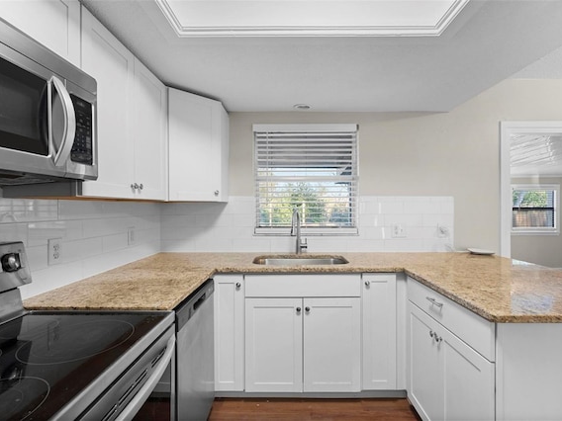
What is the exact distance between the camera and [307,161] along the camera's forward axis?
271 centimetres

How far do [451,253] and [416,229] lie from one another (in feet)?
1.16

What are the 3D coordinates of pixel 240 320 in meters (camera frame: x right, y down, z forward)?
(-0.26, 0.74, 2.02)

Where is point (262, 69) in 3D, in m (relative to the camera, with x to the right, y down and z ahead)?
(-0.11, -0.86, 1.85)

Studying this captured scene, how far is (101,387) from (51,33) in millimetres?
1207

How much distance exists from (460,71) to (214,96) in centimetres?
170

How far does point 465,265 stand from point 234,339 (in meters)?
1.66

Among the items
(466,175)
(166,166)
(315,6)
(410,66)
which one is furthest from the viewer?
(466,175)

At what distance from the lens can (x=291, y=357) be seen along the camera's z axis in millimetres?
2006

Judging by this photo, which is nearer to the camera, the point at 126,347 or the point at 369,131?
the point at 126,347

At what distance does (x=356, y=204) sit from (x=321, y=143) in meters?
0.63

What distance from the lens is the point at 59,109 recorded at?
3.17 feet

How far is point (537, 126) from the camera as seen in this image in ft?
8.48

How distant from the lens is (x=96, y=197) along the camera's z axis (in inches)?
53.4

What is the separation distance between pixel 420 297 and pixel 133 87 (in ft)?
6.65

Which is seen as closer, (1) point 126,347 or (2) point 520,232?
(1) point 126,347

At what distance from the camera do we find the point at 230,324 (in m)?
2.03

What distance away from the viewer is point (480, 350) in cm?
117

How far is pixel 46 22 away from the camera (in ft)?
3.59

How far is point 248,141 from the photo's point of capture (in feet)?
8.90

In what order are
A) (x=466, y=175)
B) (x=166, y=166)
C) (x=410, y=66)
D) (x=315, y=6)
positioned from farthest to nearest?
(x=466, y=175) > (x=166, y=166) > (x=410, y=66) > (x=315, y=6)

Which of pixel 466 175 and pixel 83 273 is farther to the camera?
pixel 466 175

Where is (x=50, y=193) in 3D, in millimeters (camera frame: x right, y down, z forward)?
(-890, -67, 1200)
